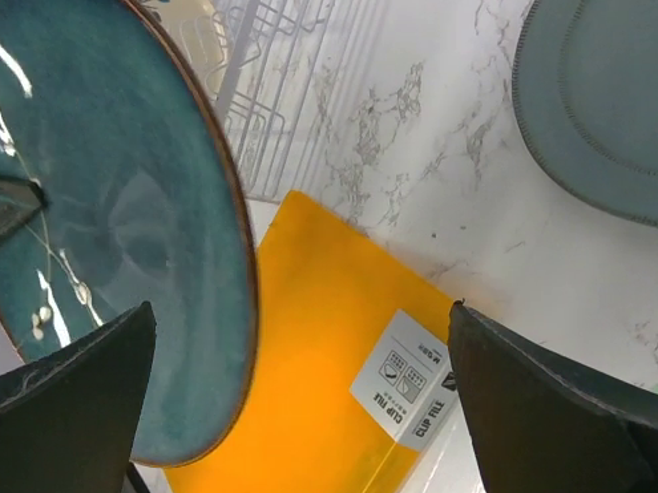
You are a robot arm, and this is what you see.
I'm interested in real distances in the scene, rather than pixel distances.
A straight line from the spot at pixel (375, 230) to the spot at pixel (396, 169) would be 5.1 centimetres long.
In this photo, of the spot at pixel (640, 75) and the spot at pixel (396, 169), the more distant one is the spot at pixel (396, 169).
Looking through the camera, the spot at pixel (164, 355) is about 20.2 centimetres away.
